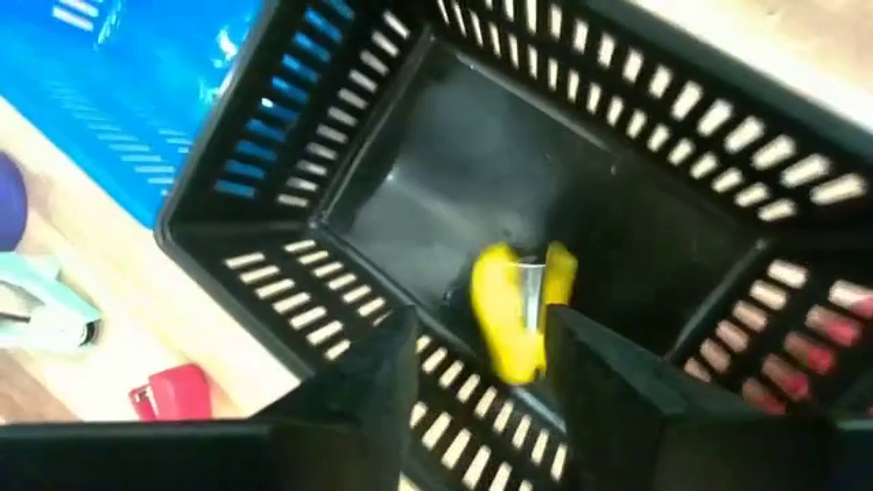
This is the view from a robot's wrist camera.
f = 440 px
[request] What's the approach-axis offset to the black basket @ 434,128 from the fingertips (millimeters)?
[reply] 65 mm.
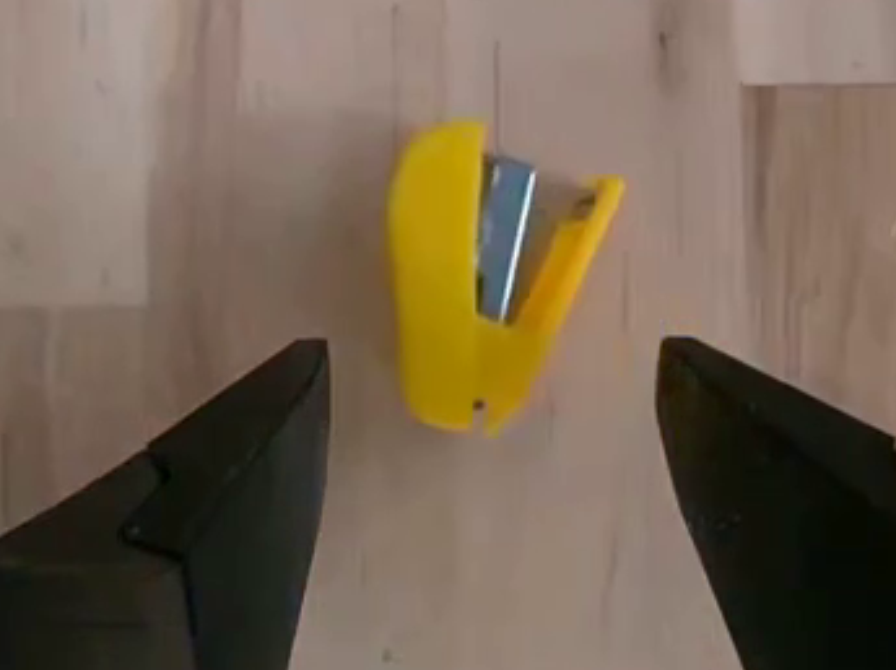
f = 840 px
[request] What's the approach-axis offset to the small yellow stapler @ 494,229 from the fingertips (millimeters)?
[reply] 8 mm.
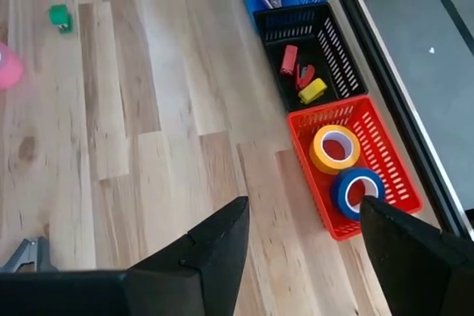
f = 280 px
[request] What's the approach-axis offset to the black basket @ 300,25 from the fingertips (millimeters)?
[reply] 368 mm.
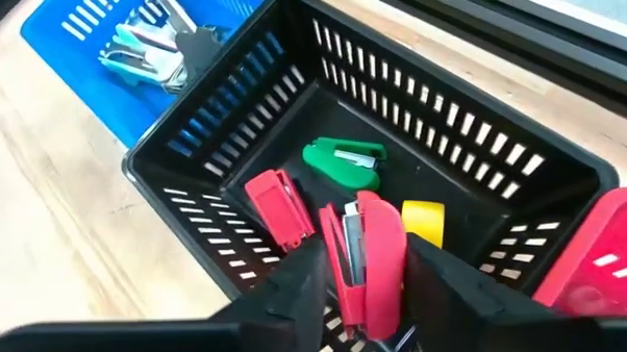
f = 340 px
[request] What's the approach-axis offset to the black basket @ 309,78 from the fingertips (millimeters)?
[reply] 107 mm.
